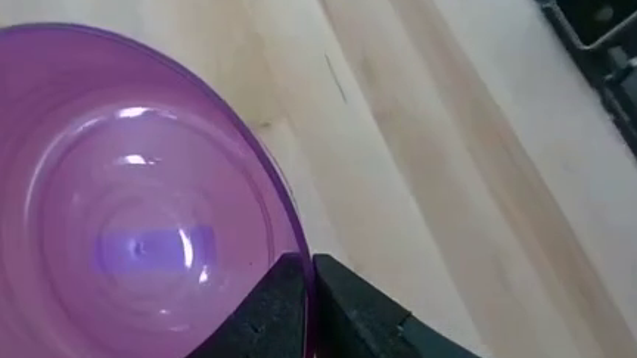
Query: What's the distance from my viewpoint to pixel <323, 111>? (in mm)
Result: 261mm
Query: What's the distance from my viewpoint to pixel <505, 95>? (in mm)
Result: 290mm
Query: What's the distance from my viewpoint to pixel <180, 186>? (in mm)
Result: 131mm
